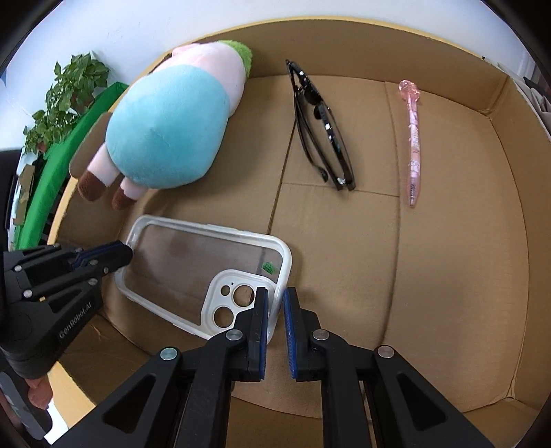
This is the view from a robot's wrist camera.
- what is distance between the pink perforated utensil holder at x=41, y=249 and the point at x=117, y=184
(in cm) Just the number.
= Not in this picture.
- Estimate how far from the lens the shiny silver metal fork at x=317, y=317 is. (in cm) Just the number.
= Not in this picture.
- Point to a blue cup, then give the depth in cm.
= No blue cup visible.
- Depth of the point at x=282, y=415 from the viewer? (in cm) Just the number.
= 10.8
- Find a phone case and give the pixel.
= x=207, y=265
